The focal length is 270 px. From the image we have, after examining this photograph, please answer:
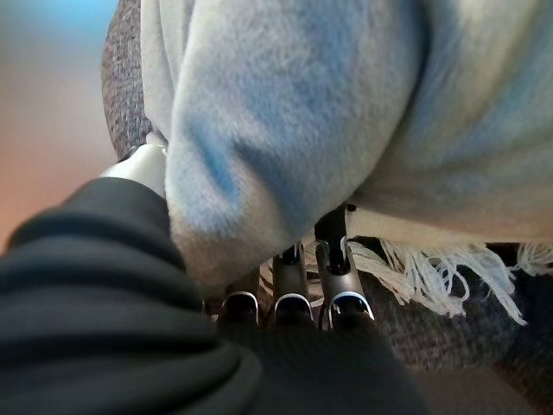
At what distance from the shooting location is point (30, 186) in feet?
1.898

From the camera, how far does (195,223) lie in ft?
0.235

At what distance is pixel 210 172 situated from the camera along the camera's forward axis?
0.073 m

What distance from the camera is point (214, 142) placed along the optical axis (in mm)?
72

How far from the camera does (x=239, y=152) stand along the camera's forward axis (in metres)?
0.070

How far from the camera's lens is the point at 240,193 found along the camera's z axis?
2.78 inches

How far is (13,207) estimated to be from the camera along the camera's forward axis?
58.1 cm

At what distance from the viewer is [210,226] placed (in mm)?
71
